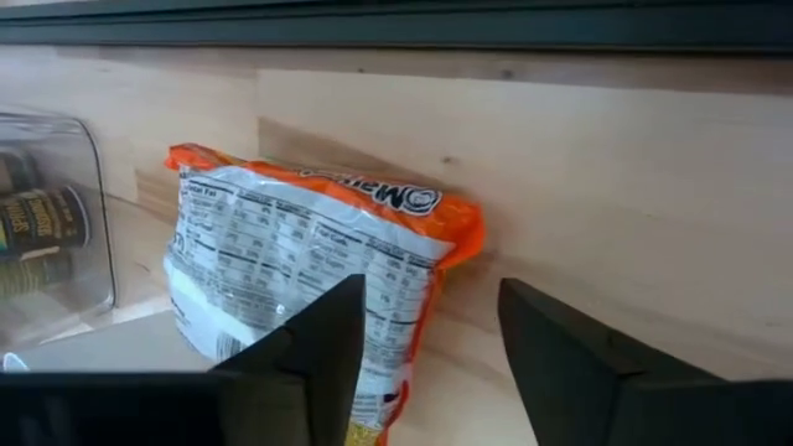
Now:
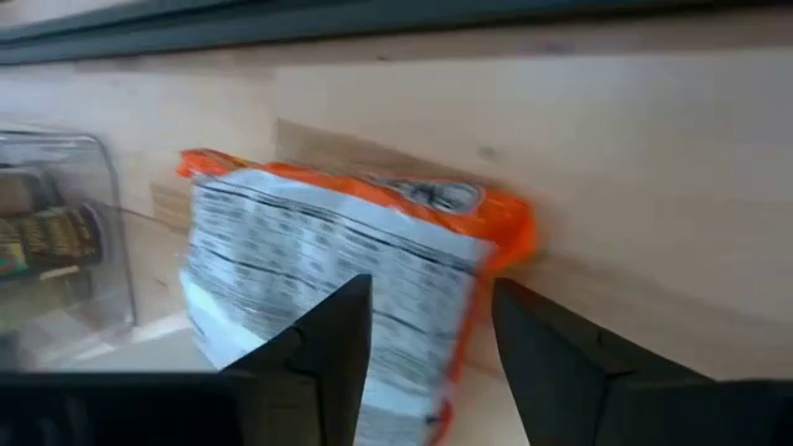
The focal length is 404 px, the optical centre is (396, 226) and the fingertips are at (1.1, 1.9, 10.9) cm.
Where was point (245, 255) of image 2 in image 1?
[227, 245]
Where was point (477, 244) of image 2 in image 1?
[434, 244]
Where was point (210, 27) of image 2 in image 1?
[198, 28]
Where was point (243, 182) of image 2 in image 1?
[226, 178]
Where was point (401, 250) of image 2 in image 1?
[367, 246]
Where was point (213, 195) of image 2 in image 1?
[199, 188]
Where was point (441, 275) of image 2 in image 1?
[402, 270]
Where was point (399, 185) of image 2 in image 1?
[369, 188]
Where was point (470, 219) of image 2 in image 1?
[429, 222]
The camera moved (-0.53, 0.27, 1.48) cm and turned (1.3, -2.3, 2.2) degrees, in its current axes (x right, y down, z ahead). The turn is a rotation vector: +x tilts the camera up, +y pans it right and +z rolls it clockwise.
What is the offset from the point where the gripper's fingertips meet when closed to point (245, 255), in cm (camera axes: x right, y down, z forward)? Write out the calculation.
Same point in image 1: (227, 245)
Lens distortion: small
Without the rotation = (227, 245) rotated by (-1.3, 2.3, -2.2) degrees = (247, 260)
Disparity in y = 260 - 255 = 5 px, too small to triangulate
Estimated depth ≈ 13.1 cm
Right of the camera = (x - centre x) · depth / focal length = (245 - 396) · 13.1 / 404 = -4.9 cm
Down from the camera = (y - centre y) · depth / focal length = (255 - 226) · 13.1 / 404 = 0.9 cm
From the fingertips = (right, down, depth) - fingertips = (-4.9, 0.9, 13.1) - (1.1, 1.9, 10.9) = (-6.0, -1.0, 2.2) cm
Would the fingertips close on that exact spot? no
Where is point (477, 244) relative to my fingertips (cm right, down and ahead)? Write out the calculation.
Same point in image 1: (434, 244)
Lens distortion: small
Without the rotation = (434, 244) rotated by (-1.3, 2.3, -2.2) degrees = (451, 252)
Disparity in x = 451 - 477 = -26 px
Pixels from centre = 451 - 396 = 55 px
Depth = (focal length · move right - pixels from centre · move ahead) / disparity = (404 · (-0.53) - 55 · 1.48) / (-26) = (-214.12 - 81.4) / (-26) = -295.52 / (-26) = 11.4 cm
Right of the camera = (x - centre x) · depth / focal length = (477 - 396) · 11.4 / 404 = 2.3 cm
Down from the camera = (y - centre y) · depth / focal length = (244 - 226) · 11.4 / 404 = 0.5 cm
From the fingertips = (right, down, depth) - fingertips = (2.3, 0.5, 11.4) - (1.1, 1.9, 10.9) = (1.2, -1.4, 0.5) cm
Would the fingertips close on that exact spot? maybe
